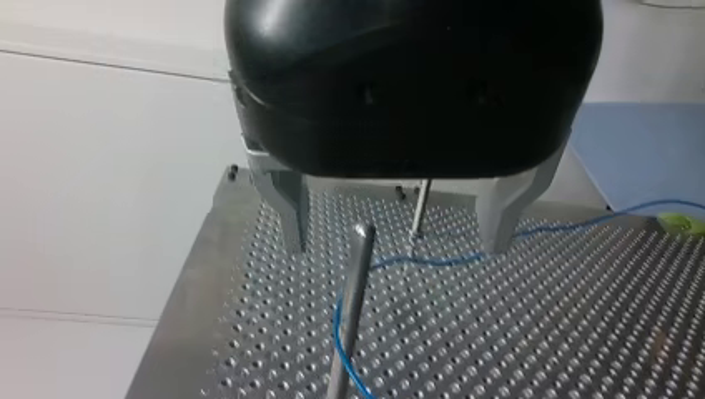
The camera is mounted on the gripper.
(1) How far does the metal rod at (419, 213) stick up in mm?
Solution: roughly 66 millimeters
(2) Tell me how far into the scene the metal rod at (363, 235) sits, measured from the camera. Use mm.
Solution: roughly 254 millimeters
